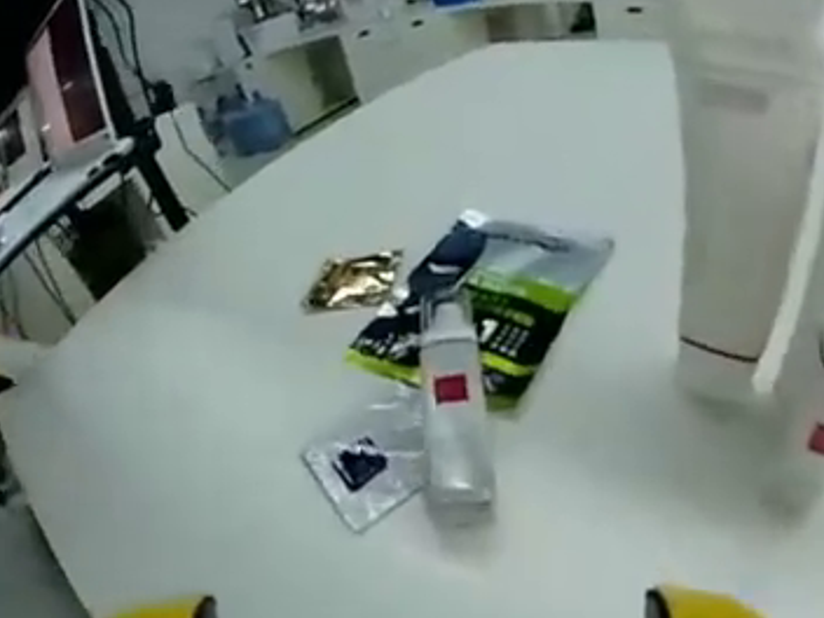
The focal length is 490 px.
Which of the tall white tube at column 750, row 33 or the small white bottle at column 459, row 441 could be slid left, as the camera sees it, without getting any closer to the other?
The small white bottle.
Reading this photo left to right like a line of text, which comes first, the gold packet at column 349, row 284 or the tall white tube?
The gold packet.
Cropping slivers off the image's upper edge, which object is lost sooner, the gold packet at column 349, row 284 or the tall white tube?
The tall white tube.
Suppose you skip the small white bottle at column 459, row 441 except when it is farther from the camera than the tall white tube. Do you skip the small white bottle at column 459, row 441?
No.
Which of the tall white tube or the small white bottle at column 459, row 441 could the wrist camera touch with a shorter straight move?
The tall white tube.
